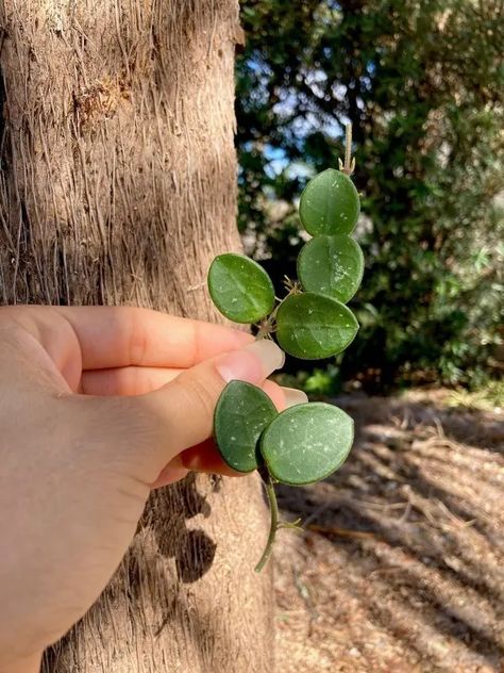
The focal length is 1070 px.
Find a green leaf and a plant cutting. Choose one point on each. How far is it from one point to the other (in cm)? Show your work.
Green leaf: at (306, 443), depth ~ 35.9 cm
Plant cutting: at (295, 333), depth ~ 37.3 cm
Offset in the image plane ~ 3.7 cm
Depth offset = 37.3 - 35.9 = 1.4 cm
Distance = sqrt(offset in the image plane**2 + depth offset**2) = sqrt(3.7**2 + 1.4**2) = 4.0 cm
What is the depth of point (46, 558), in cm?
31.4
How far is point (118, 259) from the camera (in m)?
0.411
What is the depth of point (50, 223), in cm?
39.8
